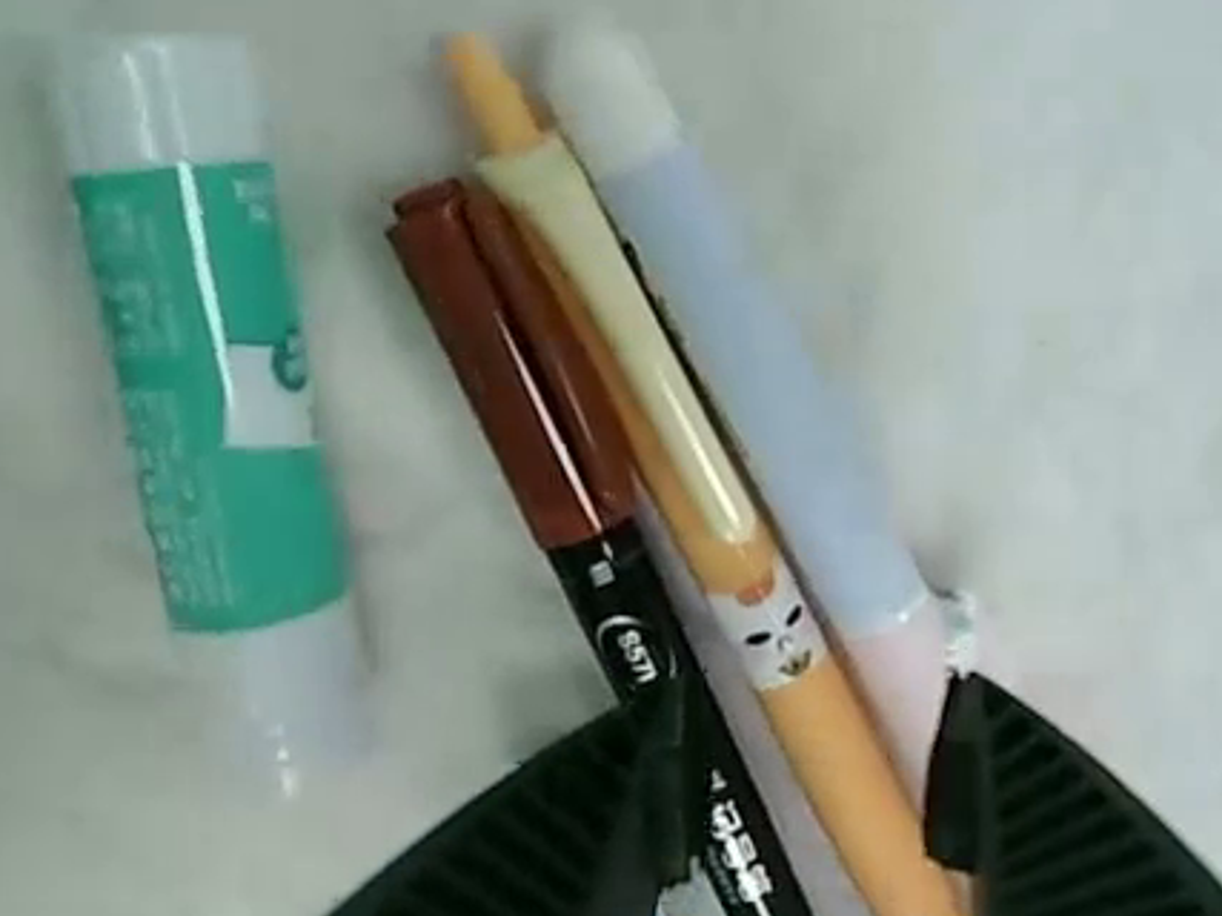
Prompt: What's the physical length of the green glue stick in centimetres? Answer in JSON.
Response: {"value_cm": 8.4}

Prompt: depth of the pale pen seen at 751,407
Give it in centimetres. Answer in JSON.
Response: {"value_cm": 15.5}

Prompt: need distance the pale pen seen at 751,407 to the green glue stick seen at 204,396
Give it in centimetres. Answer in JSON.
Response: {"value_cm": 6.0}

